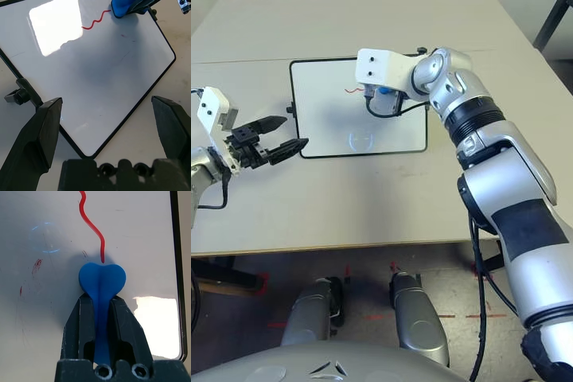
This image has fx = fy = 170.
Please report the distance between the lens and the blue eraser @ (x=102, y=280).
113 millimeters
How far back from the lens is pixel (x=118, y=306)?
100 millimeters
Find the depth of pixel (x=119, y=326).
86 millimeters
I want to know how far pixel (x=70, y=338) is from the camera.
78 millimeters
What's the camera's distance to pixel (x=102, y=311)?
110 millimeters
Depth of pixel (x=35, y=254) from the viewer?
128 millimeters
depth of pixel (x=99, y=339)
110 millimeters
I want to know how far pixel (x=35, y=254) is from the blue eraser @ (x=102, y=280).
58 millimeters
